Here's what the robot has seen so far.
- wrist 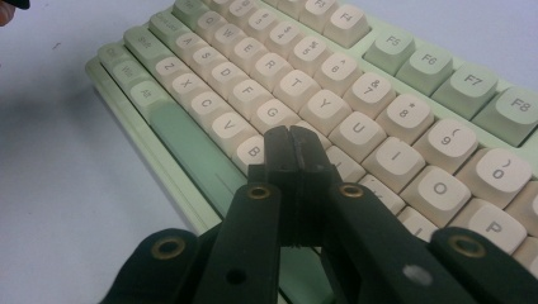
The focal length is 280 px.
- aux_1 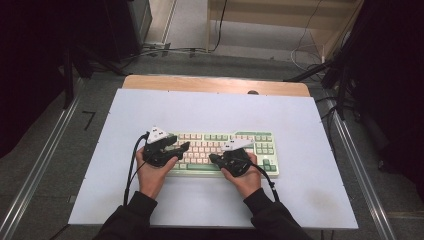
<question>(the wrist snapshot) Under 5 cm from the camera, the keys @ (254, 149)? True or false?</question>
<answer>false</answer>
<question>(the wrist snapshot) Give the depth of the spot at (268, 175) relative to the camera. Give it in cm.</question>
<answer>8.0 cm</answer>
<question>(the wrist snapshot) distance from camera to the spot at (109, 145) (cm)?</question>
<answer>16.6 cm</answer>
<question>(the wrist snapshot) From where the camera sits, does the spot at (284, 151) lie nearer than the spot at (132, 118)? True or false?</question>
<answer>true</answer>
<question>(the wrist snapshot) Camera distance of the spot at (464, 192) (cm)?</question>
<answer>9.6 cm</answer>
